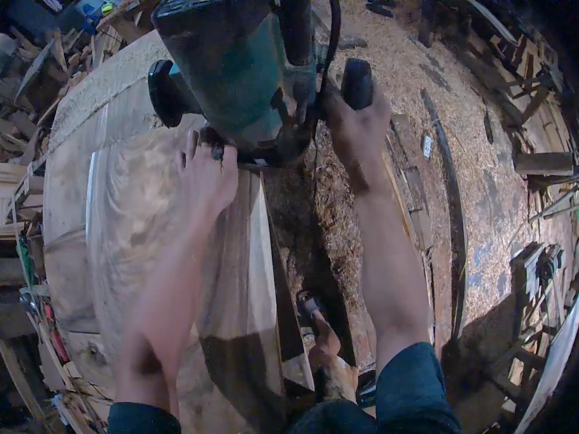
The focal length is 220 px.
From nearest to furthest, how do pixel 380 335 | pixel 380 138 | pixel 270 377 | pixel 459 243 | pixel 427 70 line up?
pixel 380 138
pixel 380 335
pixel 270 377
pixel 459 243
pixel 427 70

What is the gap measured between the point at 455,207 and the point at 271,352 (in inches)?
56.88

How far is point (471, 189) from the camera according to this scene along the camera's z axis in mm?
1216

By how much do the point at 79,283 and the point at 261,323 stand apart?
486 millimetres

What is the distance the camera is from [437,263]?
43.17 inches

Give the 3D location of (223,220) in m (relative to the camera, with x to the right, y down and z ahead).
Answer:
(-0.101, 0.006, 0.331)

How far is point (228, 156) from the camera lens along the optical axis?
296 mm

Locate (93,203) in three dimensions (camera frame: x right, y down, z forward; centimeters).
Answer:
(-41.4, -3.1, 33.8)

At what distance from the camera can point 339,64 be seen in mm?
1300

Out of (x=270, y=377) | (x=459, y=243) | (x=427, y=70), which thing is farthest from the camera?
(x=427, y=70)

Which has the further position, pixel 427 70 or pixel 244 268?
pixel 427 70

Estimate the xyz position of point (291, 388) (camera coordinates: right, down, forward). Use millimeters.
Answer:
(16, 342, 348)

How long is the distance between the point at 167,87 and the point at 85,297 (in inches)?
20.49

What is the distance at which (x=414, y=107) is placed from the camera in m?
1.251

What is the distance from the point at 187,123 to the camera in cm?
34.8

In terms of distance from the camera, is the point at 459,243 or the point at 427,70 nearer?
the point at 459,243

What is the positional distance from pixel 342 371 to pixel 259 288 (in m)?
0.509

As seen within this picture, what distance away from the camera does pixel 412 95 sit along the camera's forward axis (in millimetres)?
1261

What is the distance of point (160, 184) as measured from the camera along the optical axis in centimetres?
33.4

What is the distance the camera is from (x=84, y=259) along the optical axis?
343 mm

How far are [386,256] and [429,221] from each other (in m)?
1.127

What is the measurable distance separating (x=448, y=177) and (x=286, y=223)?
114.2 centimetres
